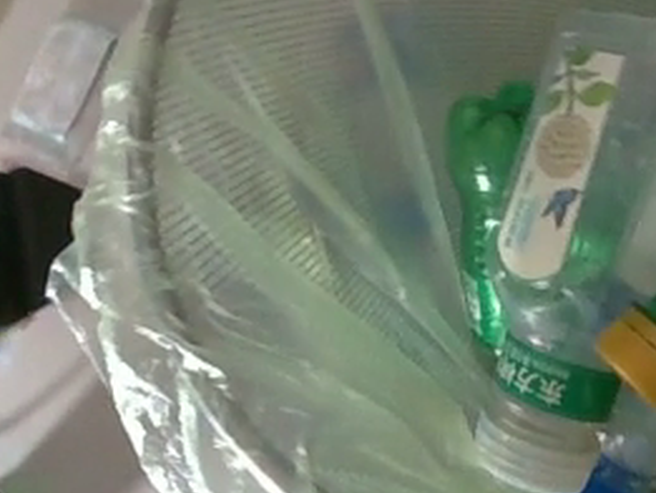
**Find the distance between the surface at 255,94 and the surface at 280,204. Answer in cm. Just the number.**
3.6

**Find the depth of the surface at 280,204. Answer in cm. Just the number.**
31.8

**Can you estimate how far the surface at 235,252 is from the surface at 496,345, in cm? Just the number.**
16.7

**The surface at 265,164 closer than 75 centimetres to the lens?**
yep

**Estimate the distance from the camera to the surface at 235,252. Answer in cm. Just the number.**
28.2

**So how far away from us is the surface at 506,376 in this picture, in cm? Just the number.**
36.7

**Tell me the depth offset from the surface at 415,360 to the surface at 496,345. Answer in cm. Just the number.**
5.5

